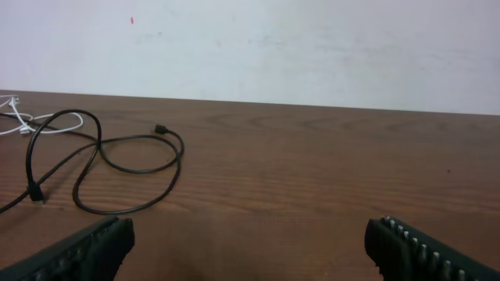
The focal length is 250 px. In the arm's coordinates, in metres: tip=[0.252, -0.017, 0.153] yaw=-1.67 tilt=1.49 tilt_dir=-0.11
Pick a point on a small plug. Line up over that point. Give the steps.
Small plug: at (160, 129)
Where the gripper would land: below the picture
Error right in the picture: about -0.155 m
Error up in the picture: about 0.343 m
Picture right, in the arm's axes = (cos(yaw), sin(yaw)) = (cos(-1.67), sin(-1.67)) = (-0.099, -0.995)
Picture up, in the arm's axes = (-sin(yaw), cos(yaw)) = (0.995, -0.099)
Move = error right * picture right + error up * picture up = -0.155 * (-0.099, -0.995) + 0.343 * (0.995, -0.099) = (0.357, 0.120) m
Target = tip + move = (0.252, -0.017) + (0.357, 0.120) = (0.609, 0.103) m
Length of the move = sqrt(0.357^2 + 0.120^2) = 0.377 m
Already lined up (within 0.02 m)? 0.377 >= 0.02, so no
